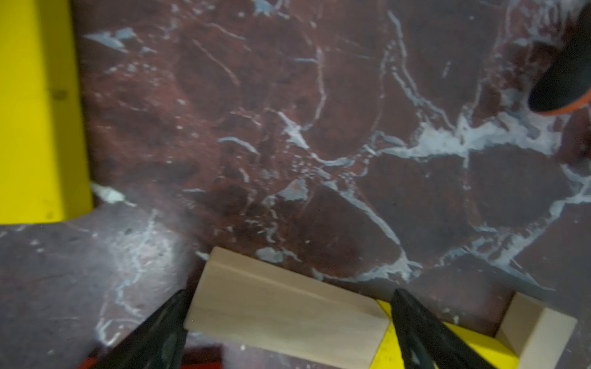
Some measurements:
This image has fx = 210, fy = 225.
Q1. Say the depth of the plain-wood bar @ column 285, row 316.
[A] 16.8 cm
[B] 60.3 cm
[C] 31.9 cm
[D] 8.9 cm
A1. [D] 8.9 cm

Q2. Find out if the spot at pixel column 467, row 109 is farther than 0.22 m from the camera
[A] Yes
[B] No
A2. [B] No

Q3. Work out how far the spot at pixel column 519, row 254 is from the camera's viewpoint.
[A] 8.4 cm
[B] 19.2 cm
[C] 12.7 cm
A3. [C] 12.7 cm

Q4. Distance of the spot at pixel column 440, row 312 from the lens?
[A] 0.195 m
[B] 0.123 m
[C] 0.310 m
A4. [B] 0.123 m

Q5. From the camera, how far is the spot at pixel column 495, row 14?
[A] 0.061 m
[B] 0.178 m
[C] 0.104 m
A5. [C] 0.104 m

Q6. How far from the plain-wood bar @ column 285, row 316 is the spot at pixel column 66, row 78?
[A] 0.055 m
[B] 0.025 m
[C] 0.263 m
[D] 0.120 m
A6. [D] 0.120 m

